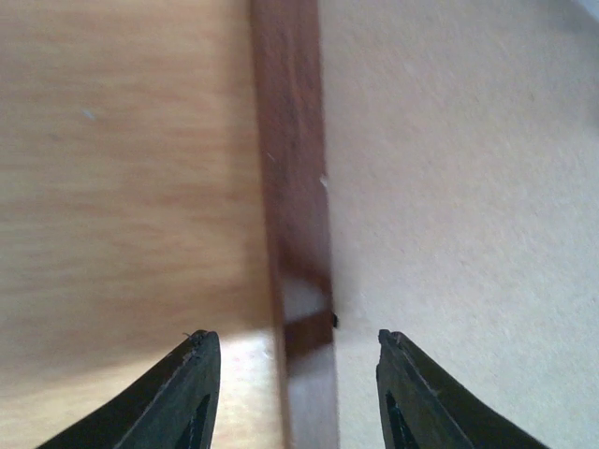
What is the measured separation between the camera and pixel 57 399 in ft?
0.340

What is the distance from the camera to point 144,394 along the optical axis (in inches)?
2.46

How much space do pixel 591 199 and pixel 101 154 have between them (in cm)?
16.1

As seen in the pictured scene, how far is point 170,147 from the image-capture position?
3.91 inches

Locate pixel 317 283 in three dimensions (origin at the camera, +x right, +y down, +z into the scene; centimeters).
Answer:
(0.6, 1.9, 11.0)

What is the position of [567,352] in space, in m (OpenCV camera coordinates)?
(0.106, 0.051, 0.141)

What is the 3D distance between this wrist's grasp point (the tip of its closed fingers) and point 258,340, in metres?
0.024

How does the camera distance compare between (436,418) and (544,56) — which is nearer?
(436,418)

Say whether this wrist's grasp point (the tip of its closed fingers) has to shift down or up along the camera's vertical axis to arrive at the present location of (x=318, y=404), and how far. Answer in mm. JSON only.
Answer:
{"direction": "down", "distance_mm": 26}

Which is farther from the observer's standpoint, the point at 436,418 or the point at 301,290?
the point at 301,290

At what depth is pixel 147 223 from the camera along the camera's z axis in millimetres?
101

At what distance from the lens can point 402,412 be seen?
7.9 centimetres

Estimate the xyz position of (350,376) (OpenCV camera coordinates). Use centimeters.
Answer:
(1.8, 5.1, 12.1)

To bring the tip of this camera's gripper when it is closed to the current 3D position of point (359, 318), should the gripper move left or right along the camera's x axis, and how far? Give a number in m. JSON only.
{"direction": "right", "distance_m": 0.020}

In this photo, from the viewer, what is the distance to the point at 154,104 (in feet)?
0.316

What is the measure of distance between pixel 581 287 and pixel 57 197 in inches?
7.01

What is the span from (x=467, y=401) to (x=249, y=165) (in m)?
0.077

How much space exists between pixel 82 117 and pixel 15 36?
22 millimetres

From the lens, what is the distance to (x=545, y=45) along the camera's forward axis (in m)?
0.115

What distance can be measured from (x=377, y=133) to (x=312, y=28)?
1.33 inches

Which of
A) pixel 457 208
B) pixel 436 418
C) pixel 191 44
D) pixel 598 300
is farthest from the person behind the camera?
pixel 598 300

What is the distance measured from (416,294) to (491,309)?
0.104ft

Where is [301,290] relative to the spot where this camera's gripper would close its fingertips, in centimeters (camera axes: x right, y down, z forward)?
(0.1, -1.4, 1.2)

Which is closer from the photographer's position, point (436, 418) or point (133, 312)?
point (436, 418)

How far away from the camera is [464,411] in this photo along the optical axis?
0.058 meters

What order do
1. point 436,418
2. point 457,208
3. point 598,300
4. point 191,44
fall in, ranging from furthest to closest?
point 598,300, point 457,208, point 191,44, point 436,418

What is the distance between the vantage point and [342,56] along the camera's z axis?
10.1cm
